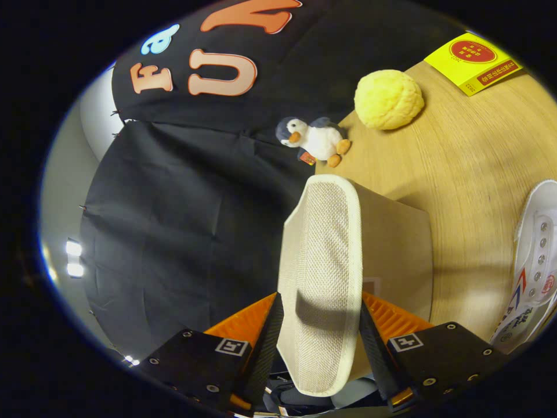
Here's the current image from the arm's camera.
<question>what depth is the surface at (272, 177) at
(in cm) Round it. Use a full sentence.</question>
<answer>Seen from the camera, the surface at (272, 177) lies at a depth of 102 cm.</answer>
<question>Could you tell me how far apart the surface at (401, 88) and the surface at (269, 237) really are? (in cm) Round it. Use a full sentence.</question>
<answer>Between the surface at (401, 88) and the surface at (269, 237), the distance is 88 cm.</answer>
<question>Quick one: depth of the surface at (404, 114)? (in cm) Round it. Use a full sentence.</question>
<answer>Along the camera's viewing axis, the surface at (404, 114) is 26 cm out.</answer>
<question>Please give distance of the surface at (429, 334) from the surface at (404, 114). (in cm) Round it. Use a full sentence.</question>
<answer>Taking depth into account, the surface at (429, 334) and the surface at (404, 114) are 40 cm apart.</answer>
